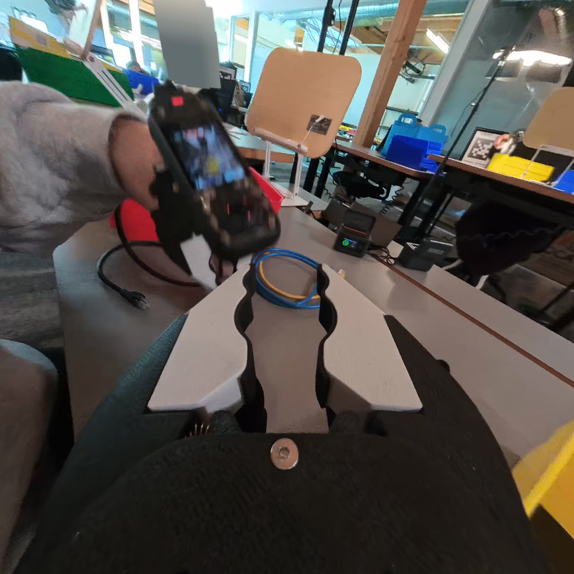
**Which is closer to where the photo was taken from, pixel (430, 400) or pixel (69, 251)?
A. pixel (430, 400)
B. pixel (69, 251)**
A

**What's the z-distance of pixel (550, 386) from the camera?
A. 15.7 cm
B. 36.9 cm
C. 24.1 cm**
B

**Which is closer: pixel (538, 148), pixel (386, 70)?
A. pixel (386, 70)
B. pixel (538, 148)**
B

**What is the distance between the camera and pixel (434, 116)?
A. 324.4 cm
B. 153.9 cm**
A

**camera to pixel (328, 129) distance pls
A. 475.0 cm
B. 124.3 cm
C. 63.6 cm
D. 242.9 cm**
C

